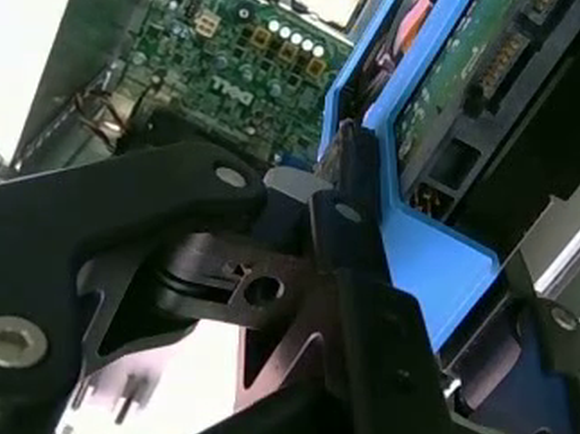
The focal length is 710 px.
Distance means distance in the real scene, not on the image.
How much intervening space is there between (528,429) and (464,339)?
3.3 centimetres

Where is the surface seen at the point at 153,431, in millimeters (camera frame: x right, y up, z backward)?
(-116, -184, -615)

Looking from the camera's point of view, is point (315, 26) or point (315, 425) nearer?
point (315, 425)

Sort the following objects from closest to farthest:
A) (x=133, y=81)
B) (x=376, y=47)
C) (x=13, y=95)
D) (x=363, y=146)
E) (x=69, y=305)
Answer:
(x=69, y=305) < (x=363, y=146) < (x=376, y=47) < (x=13, y=95) < (x=133, y=81)

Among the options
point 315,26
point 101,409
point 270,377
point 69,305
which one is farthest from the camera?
point 101,409

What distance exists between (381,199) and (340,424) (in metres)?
0.064

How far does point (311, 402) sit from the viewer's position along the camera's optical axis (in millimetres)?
81

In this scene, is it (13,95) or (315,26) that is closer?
(13,95)

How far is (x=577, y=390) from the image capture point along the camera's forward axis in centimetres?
9.6

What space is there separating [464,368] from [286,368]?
1.75 inches

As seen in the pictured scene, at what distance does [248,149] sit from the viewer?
0.462m

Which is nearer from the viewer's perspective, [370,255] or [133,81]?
[370,255]

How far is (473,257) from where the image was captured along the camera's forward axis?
12.8 centimetres

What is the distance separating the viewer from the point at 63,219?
88 mm

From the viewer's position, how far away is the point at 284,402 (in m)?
0.080

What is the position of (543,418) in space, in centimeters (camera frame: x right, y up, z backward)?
(3.7, -2.9, -9.9)

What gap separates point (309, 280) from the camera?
0.104m

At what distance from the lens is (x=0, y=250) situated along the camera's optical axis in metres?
0.080

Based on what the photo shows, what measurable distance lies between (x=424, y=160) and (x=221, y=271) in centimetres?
5.0

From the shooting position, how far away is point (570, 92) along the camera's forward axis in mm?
121

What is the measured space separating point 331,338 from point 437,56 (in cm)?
8.6

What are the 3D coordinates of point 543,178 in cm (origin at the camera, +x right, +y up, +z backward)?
(4.7, 0.7, -12.8)

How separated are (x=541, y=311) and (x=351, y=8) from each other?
319 mm
